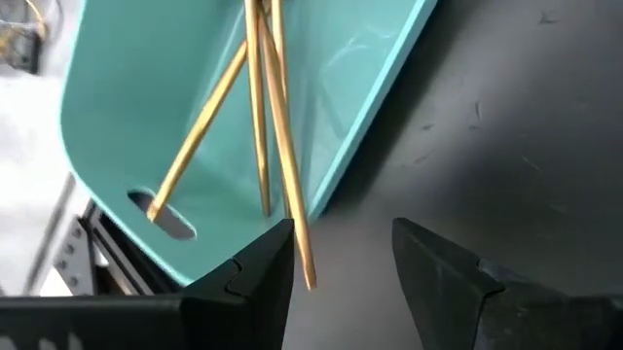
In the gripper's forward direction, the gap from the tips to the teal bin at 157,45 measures 99 millimetres.
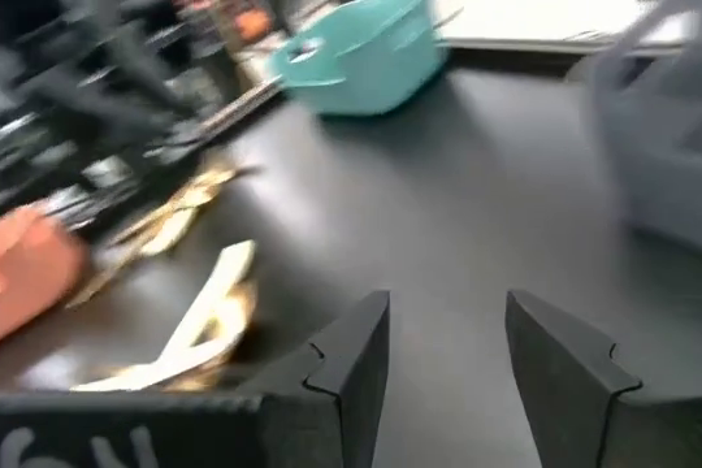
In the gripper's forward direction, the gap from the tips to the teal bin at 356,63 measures 343 millimetres.
